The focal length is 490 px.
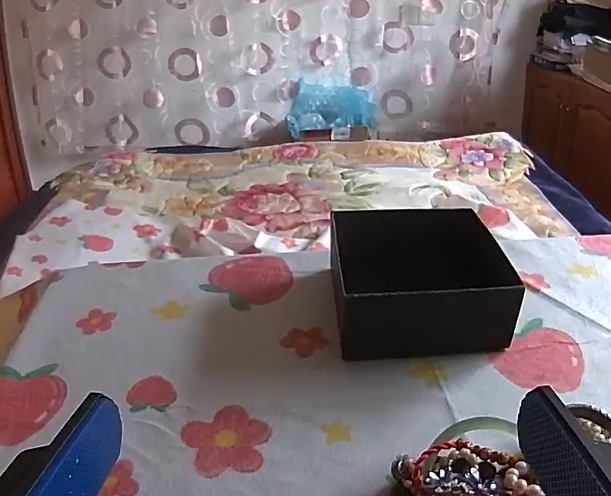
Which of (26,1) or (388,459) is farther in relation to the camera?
(26,1)

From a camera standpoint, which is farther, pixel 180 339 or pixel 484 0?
pixel 484 0

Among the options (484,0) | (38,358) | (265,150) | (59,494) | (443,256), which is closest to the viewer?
(59,494)

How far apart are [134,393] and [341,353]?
0.480ft

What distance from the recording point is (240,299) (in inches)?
16.10

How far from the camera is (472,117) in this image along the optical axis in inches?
85.51

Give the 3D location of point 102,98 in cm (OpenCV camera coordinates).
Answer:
(-92.1, -67.5, 203.0)

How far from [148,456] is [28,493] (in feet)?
0.72

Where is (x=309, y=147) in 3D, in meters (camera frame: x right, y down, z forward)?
(0.010, -0.312, 1.517)

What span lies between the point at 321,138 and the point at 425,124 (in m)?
0.54

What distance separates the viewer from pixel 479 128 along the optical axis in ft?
7.22

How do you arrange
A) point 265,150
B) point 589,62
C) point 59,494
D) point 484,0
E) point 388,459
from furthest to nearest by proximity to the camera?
point 484,0 → point 589,62 → point 265,150 → point 388,459 → point 59,494

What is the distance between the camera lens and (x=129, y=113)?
208.1cm

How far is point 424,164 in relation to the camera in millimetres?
1438

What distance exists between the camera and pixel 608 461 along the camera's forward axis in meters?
0.07

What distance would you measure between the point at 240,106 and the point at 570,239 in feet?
6.08

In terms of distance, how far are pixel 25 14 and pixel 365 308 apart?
7.375 ft

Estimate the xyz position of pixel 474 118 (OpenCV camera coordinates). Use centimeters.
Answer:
(79.3, -61.6, 218.1)

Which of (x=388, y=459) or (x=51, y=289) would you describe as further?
(x=51, y=289)

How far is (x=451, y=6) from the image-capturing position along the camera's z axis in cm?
195.4

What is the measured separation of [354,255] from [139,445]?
23.6cm

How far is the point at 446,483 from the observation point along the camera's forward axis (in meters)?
0.22

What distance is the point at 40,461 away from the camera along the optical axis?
0.08 m
